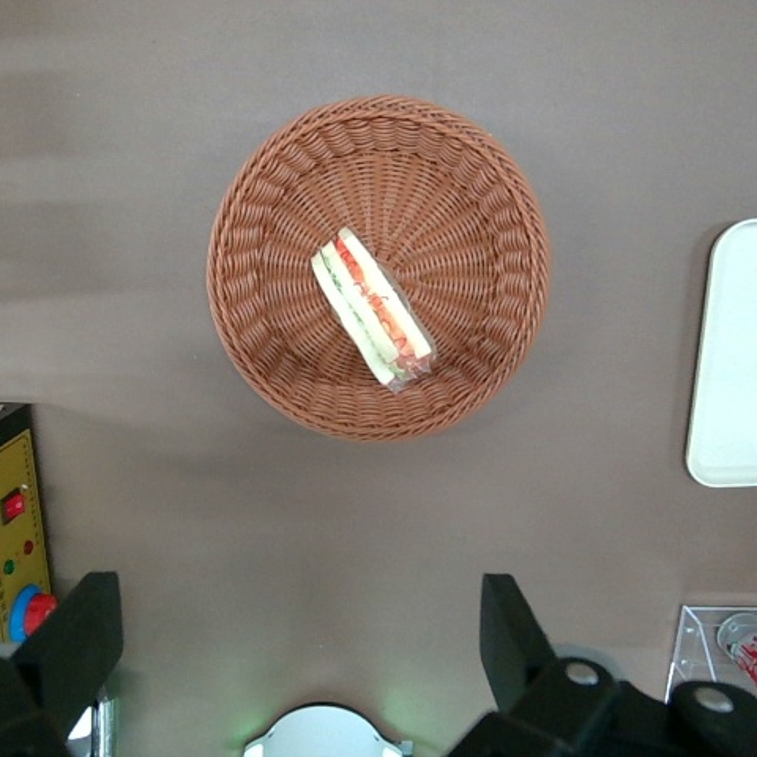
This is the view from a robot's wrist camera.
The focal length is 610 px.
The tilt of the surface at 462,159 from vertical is 25 deg.
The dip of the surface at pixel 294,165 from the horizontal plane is 59 deg.
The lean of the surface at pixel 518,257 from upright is 26 deg.
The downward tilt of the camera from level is 75 deg.
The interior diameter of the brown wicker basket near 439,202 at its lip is 11 inches.
